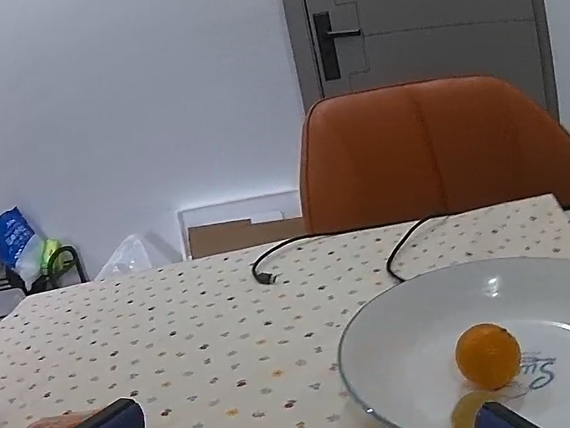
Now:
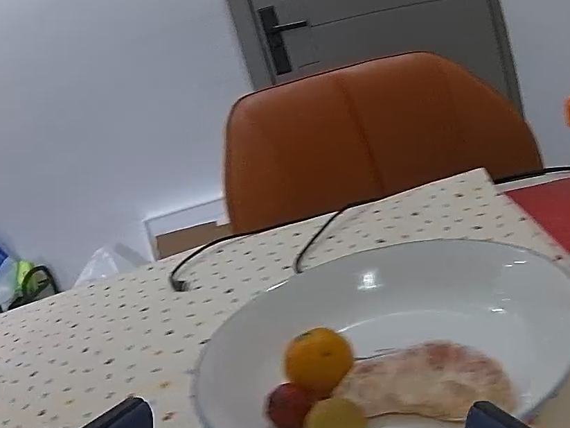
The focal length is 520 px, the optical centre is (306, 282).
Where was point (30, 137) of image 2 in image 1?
[70, 117]
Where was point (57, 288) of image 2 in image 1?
[81, 269]
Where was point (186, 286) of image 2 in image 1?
[272, 279]
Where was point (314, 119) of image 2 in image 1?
[387, 130]
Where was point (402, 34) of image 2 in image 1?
[451, 53]
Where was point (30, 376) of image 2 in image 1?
[110, 355]
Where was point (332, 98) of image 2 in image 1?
[404, 112]
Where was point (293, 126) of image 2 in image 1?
[368, 135]
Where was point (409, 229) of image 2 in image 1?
[492, 245]
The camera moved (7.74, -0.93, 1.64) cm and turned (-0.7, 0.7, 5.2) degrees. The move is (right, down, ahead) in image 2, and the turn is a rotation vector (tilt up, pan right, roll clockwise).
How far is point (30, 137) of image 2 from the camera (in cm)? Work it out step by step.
Match in image 1: (70, 117)
Lens distortion: too large to triangulate
Depth by eye: about 171.2 cm
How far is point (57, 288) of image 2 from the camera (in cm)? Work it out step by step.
Match in image 1: (81, 269)
Lens distortion: too large to triangulate
Depth by eye: about 194.5 cm
